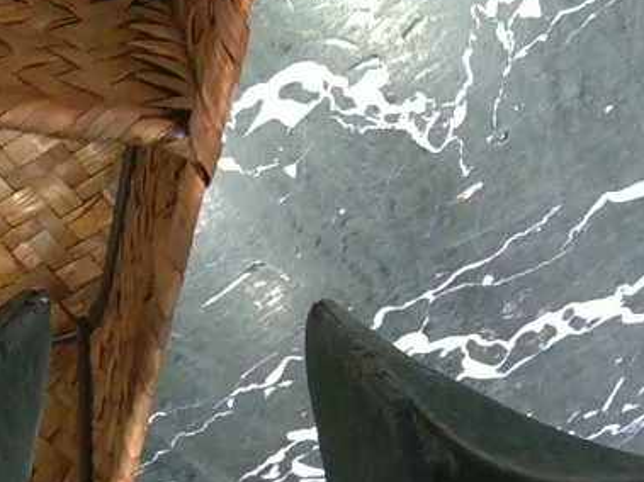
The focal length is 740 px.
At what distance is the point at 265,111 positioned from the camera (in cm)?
19.7

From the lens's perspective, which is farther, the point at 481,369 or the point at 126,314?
the point at 481,369

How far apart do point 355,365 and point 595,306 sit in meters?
0.189

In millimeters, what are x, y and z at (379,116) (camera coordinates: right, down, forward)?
(15, -34, 208)

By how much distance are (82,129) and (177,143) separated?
14mm

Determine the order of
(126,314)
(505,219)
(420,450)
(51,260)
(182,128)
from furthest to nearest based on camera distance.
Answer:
(505,219) → (51,260) → (126,314) → (182,128) → (420,450)

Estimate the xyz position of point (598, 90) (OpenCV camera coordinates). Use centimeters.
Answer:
(7.7, -4.3, 22.3)

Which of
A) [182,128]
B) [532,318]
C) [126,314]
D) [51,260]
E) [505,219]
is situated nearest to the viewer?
[182,128]

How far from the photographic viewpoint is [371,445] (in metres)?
0.099

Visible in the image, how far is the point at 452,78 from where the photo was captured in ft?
0.683

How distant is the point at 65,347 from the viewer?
0.211 m

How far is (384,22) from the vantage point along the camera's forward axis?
193 mm

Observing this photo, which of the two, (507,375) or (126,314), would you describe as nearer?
(126,314)

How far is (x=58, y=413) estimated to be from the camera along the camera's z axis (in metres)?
0.189

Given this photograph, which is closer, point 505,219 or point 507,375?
point 505,219

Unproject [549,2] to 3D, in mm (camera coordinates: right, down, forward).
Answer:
(58, -62, 203)

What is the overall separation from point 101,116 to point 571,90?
0.512 ft

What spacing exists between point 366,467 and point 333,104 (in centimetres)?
12.1

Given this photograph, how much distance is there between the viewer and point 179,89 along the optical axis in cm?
11.8

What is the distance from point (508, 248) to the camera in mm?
249

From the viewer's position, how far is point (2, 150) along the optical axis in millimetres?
181

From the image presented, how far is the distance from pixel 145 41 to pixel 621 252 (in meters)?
0.186

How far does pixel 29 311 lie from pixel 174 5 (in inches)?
2.93
